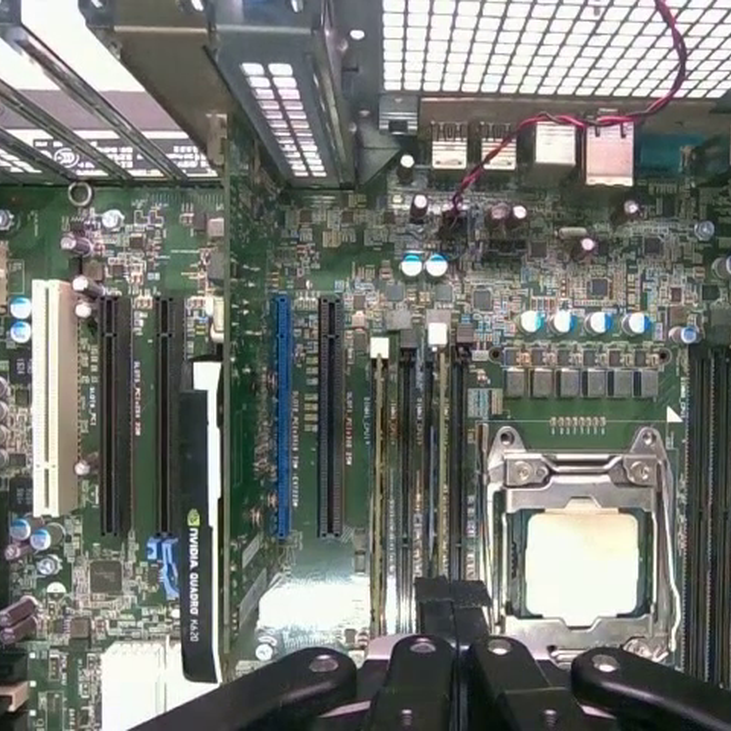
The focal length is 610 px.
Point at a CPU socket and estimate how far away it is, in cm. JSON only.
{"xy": [580, 577], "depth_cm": 22.9}
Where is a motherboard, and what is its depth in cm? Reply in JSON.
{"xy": [495, 389], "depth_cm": 23.4}
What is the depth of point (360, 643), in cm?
23.3
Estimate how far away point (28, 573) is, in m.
0.230
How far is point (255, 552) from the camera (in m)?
0.190
